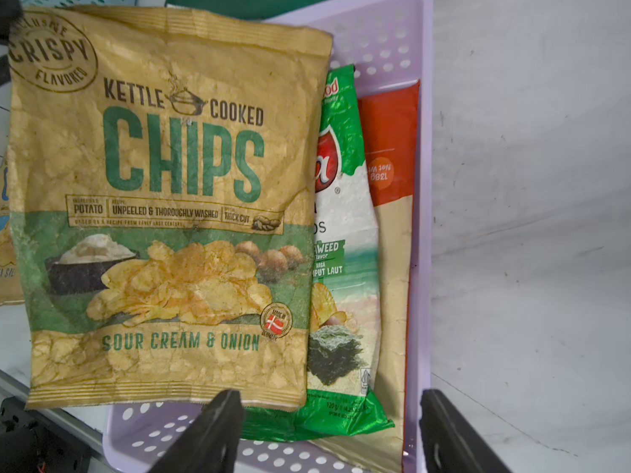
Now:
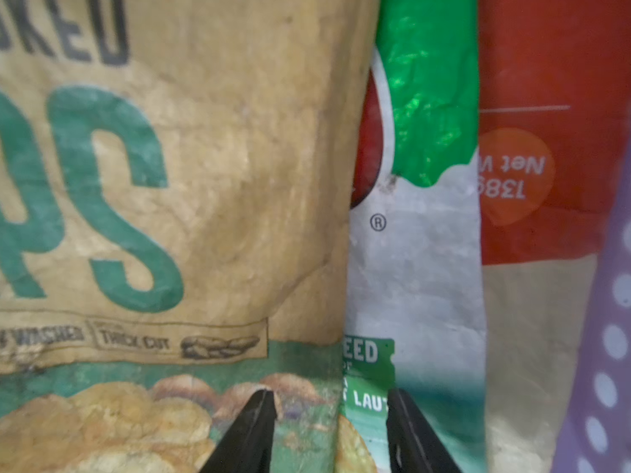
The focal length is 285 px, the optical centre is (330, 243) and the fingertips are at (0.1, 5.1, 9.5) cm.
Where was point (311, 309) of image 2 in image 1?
[300, 207]
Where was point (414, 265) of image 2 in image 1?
[349, 205]
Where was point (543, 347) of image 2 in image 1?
[398, 233]
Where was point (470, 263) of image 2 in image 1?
[367, 199]
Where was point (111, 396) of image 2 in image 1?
[219, 247]
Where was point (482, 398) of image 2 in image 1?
[378, 254]
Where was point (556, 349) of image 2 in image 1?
[403, 233]
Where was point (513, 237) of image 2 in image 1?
[384, 193]
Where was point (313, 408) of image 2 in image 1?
[301, 265]
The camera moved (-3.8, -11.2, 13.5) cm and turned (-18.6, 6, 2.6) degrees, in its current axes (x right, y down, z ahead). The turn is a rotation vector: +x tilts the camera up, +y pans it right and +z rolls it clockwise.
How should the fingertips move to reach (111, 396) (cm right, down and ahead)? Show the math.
In image 1: (219, 247)
Lens distortion: small
Without the rotation = (219, 247) rotated by (18.6, -6, -2.6) degrees = (174, 156)
Parallax in y = 156 - 396 = -240 px
Pixels from centre = 156 - 243 = -87 px
Depth = (focal length · move down - pixels from centre · move ahead) / parallax = (285 · (-11.2) - (-87) · 13.5) / (-240) = (-3192 - (-1174.5)) / (-240) = -2017.5 / (-240) = 8.4 cm
Right of the camera ≈ -6.5 cm
Down from the camera ≈ 4.2 cm
From the fingertips = (right, down, depth) - fingertips = (-6.5, 4.2, 8.4) - (0.1, 5.1, 9.5) = (-6.6, -0.9, -1.1) cm
Between the fingers? no
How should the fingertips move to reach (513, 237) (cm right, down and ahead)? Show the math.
In image 1: (384, 193)
Lens distortion: small
Without the rotation = (384, 193) rotated by (18.6, -6, -2.6) degrees = (353, 87)
Parallax in x = 353 - 513 = -160 px
Pixels from centre = 353 - 330 = 23 px
Depth = (focal length · move right - pixels from centre · move ahead) / parallax = (285 · (-3.8) - 23 · 13.5) / (-160) = (-1083 - 310.5) / (-160) = -1393.5 / (-160) = 8.7 cm
Right of the camera = (x - centre x) · depth / focal length = (513 - 330) · 8.7 / 285 = 5.6 cm
Down from the camera = (y - centre y) · depth / focal length = (237 - 243) · 8.7 / 285 = -0.2 cm
From the fingertips = (right, down, depth) - fingertips = (5.6, -0.2, 8.7) - (0.1, 5.1, 9.5) = (5.5, -5.3, -0.8) cm
Between the fingers? no
